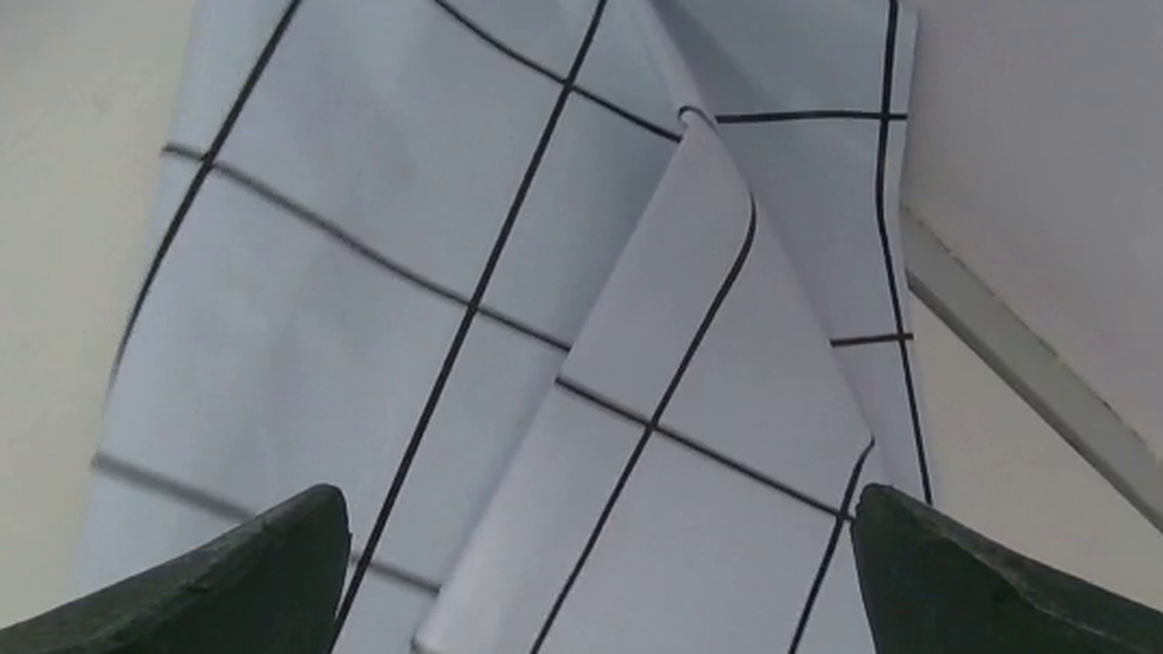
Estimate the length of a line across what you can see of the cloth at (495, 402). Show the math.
Physical size ≈ 25.1 cm
Opposite edges: (109, 402), (915, 402)
Apparent size = 915 - 109 = 806 px
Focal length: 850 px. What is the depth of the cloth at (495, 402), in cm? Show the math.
Distance from the camera = focal length × physical size / apparent size = 850 × 25.1 / 806 = 26.5 cm
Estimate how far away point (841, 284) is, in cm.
29.5
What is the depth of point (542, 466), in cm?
25.4
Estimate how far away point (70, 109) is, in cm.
22.9
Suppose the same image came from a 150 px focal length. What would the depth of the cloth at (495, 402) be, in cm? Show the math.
Distance from the camera = focal length × physical size / apparent size = 150 × 25.1 / 806 = 4.7 cm
